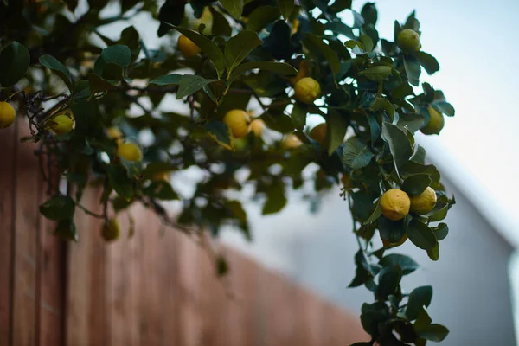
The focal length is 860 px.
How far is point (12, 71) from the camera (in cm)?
144.2
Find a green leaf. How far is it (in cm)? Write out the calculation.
Location: (263, 67)
Edges: (233, 71), (296, 69)
Size in pixels = √((296 − 233)² + (71 − 69)²) = 63 px
Actual size ≈ 10.6 cm
Distance = focal length × actual size ÷ size in pixels = 860 × 10.6 ÷ 63 = 144.7 cm
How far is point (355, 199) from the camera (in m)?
1.582
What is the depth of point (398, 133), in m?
1.412
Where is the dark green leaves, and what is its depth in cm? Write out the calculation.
Location: (206, 48)
Edges: (178, 27), (224, 71)
Size in pixels = √((224 − 178)² + (71 − 27)²) = 64 px
Actual size ≈ 10.7 cm
Distance = focal length × actual size ÷ size in pixels = 860 × 10.7 ÷ 64 = 143.8 cm
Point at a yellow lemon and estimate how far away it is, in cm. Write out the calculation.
Location: (395, 204)
Edges: (394, 189), (395, 221)
Size in pixels = √((395 − 394)² + (221 − 189)²) = 32 px
Actual size ≈ 5.2 cm
Distance = focal length × actual size ÷ size in pixels = 860 × 5.2 ÷ 32 = 139.8 cm
